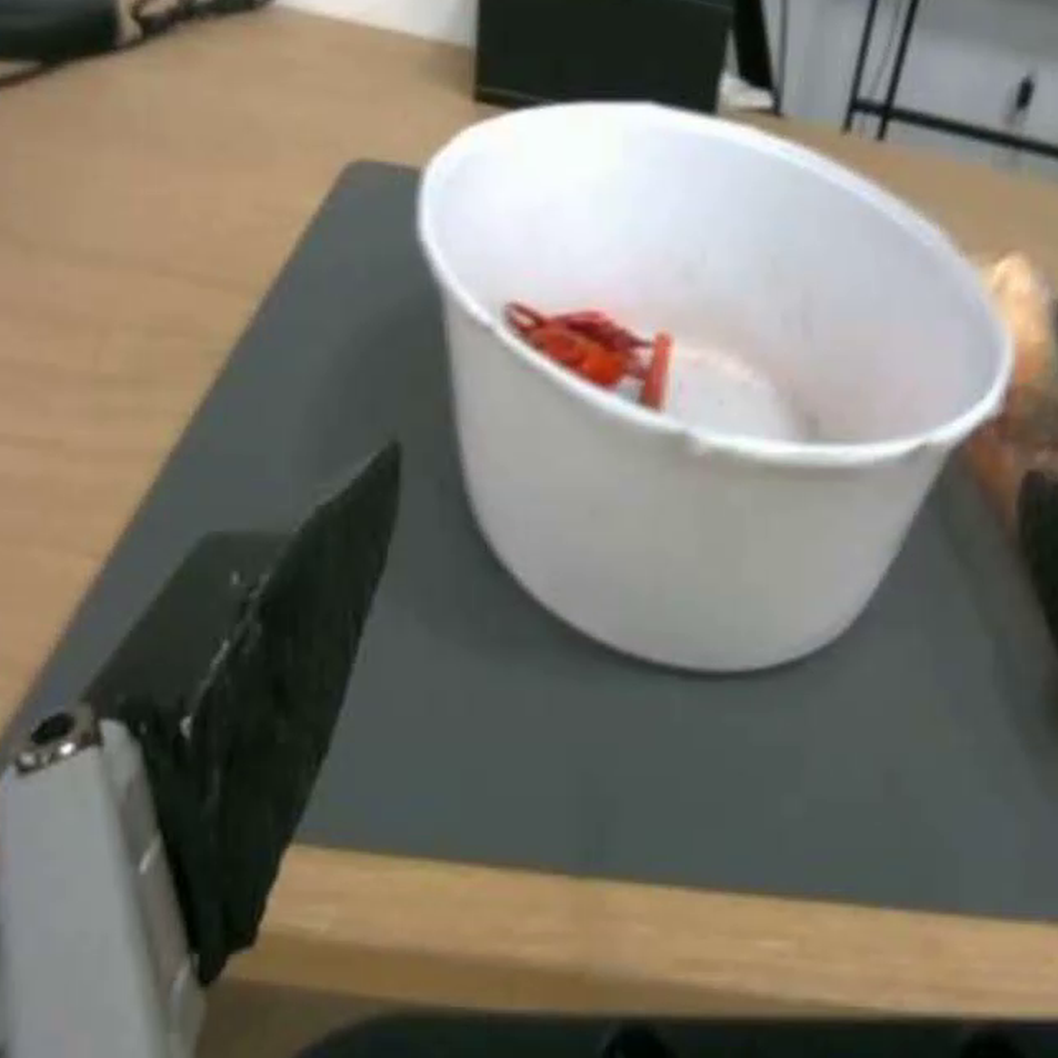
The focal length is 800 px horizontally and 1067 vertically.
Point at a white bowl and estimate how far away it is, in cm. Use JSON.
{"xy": [697, 543], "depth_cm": 25.7}
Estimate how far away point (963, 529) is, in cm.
38.3
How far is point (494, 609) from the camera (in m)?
0.301
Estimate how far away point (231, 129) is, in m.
0.542
